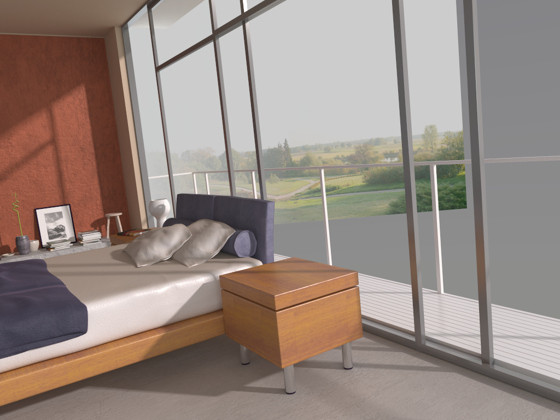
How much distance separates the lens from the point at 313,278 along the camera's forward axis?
2.68 m

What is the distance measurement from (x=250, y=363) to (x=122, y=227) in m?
4.91

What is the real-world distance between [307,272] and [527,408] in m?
1.27

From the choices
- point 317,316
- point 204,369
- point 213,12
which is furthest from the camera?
point 213,12

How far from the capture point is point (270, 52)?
75.1 feet

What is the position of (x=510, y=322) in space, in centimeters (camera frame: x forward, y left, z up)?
(302, -143, -70)

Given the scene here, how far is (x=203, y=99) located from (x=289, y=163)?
17.1 feet

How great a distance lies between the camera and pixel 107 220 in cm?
698

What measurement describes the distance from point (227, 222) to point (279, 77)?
66.4ft

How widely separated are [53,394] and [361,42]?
2204 cm

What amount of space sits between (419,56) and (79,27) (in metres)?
18.7

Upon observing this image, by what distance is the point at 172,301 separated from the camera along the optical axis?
2892 millimetres

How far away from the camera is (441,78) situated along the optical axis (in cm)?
2222

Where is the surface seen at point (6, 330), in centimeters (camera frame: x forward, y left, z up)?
(238, 135, -59)

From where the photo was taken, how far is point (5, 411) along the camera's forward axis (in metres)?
2.69

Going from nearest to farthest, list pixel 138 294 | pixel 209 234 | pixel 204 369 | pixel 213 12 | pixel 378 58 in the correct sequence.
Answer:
pixel 138 294, pixel 204 369, pixel 209 234, pixel 213 12, pixel 378 58

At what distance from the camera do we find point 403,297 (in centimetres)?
371

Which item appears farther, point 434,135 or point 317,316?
point 434,135

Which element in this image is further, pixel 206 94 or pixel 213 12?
pixel 206 94

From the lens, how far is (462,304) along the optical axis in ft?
11.2

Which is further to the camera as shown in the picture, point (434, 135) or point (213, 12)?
point (434, 135)

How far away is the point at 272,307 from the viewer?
2.46 metres

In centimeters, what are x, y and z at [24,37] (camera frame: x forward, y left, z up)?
(649, 342, 231)
